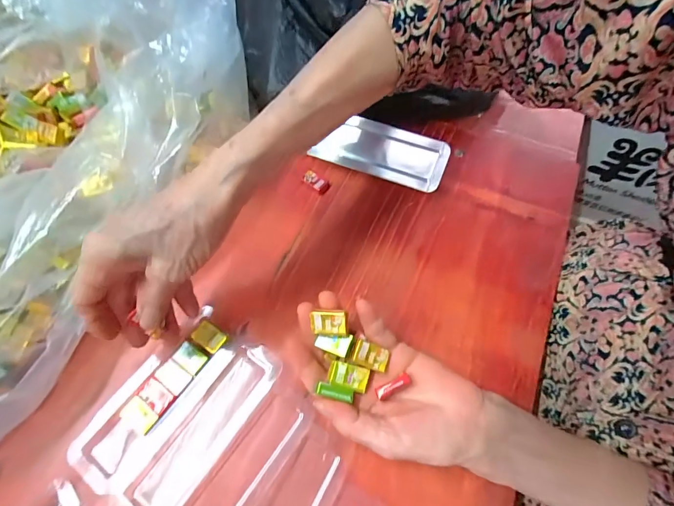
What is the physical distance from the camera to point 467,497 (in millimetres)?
256

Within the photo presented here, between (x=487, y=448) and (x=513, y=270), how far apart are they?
0.17 metres

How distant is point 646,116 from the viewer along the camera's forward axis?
0.23 metres

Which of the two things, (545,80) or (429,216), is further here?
(429,216)

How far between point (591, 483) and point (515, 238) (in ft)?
0.65

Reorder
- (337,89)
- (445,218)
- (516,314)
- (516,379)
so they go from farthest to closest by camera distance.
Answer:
(445,218) → (516,314) → (516,379) → (337,89)

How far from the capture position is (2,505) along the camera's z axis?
25.4 centimetres

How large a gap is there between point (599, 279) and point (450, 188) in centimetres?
15.9

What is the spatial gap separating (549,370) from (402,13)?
32.9cm

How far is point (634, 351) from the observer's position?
0.975ft

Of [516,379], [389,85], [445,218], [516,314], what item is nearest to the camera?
[389,85]

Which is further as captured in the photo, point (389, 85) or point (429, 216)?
point (429, 216)

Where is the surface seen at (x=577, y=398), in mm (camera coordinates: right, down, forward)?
(212, 129, 325)

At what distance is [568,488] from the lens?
23.8cm

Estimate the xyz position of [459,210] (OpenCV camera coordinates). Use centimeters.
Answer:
(12.2, -4.2, 36.7)

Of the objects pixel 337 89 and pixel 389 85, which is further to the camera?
pixel 389 85

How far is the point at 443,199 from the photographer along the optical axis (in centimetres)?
37.2

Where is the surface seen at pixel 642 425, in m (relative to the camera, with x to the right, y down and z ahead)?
(0.235, 0.133, 0.284)

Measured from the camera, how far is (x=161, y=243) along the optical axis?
20.4 centimetres

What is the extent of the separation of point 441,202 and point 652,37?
203mm

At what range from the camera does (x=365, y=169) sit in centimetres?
36.4

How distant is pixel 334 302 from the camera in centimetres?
25.8

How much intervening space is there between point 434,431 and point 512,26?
26.0cm
